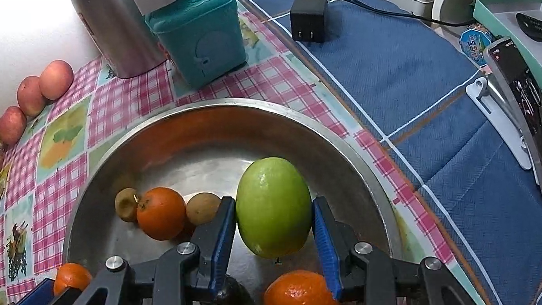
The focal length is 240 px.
the green fruit near [273, 202] is the destination; in depth from the camera, the metal basin near [199, 147] goes closer
The displacement taking the green fruit near [273, 202] to the teal box near [197, 28], expressed in the camera's left/right, up/down and forward/back, is 0.063 metres to the left, 0.121 metres up and 0.077 metres forward.
Vertical direction in the photo, the metal basin near [199, 147] to the teal box near [197, 28]: up.
